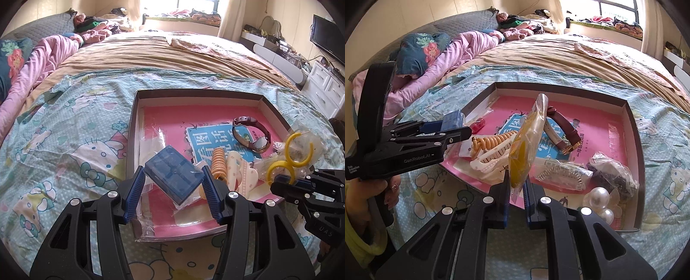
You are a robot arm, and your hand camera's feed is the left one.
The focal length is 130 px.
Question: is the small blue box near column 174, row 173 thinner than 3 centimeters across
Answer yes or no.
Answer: No

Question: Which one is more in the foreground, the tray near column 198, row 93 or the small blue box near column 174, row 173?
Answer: The small blue box

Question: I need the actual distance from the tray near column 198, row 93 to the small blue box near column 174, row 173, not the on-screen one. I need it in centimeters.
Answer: Around 19.5 centimeters

